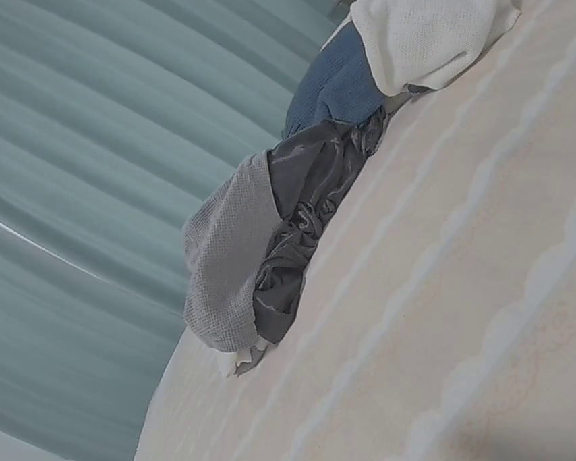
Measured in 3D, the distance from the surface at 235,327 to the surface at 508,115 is 0.28 meters.
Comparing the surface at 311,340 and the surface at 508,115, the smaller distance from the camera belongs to the surface at 508,115.
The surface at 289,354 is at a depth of 0.29 meters.
